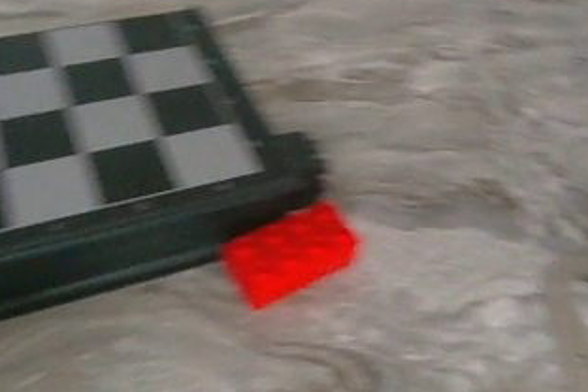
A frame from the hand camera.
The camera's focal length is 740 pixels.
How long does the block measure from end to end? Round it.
Roughly 0.06 m.
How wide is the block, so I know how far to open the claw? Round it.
Roughly 0.04 m.
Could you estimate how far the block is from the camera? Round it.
Roughly 0.37 m.
